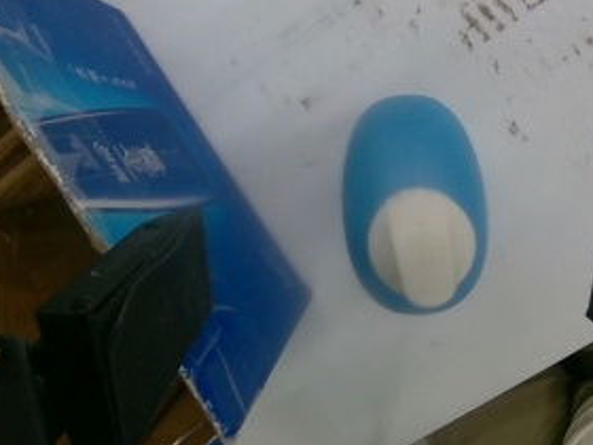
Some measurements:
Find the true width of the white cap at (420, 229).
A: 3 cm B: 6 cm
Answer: A: 3 cm
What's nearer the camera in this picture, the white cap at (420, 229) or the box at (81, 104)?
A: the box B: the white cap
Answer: B: the white cap
